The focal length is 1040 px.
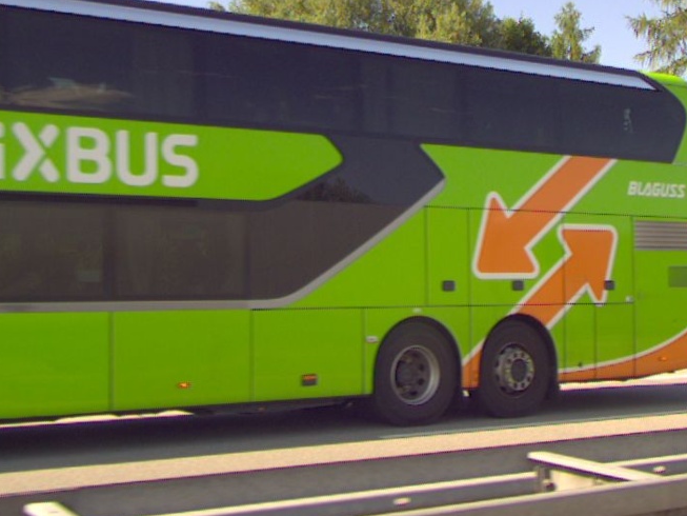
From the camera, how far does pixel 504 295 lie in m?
11.4

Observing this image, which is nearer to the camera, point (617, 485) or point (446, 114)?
point (617, 485)

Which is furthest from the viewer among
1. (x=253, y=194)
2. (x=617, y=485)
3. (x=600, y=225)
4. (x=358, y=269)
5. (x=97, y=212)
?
(x=600, y=225)

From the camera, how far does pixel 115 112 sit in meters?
9.18

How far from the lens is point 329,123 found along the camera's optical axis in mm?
10309

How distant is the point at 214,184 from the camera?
9.66 m

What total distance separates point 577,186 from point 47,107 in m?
6.14

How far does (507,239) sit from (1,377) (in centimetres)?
558

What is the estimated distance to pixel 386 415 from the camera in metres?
10.6

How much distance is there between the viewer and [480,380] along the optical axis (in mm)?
11679

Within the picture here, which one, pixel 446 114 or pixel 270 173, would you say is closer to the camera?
pixel 270 173

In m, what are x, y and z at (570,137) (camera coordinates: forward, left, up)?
(12.07, -2.64, 1.34)

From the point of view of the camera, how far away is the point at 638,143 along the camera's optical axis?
41.2 ft

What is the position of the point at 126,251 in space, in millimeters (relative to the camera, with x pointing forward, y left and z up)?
(9223, 1927, 63)

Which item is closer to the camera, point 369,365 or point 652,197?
point 369,365

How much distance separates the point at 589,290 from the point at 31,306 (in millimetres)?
6419

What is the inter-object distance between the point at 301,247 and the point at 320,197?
0.57 meters

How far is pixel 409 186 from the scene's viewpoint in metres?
10.8

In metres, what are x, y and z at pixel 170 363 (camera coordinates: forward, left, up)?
(9.40, 1.56, -0.92)

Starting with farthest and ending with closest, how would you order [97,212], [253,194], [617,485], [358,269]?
[358,269] > [253,194] > [97,212] > [617,485]

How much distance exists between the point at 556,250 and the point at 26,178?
5.99m

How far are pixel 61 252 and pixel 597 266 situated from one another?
248 inches

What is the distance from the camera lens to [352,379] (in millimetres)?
10400
